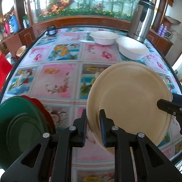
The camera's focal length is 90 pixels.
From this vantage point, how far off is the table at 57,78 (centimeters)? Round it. Maybe 24 centimeters.
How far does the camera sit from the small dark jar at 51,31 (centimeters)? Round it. Roughly 39 centimeters from the viewpoint.
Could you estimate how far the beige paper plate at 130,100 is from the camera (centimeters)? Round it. Approximately 14 centimeters.
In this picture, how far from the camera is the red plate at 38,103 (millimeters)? 148 millimeters.
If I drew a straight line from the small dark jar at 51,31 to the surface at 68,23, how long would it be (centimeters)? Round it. Estimated: 77 centimeters.
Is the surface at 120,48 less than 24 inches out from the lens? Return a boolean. True
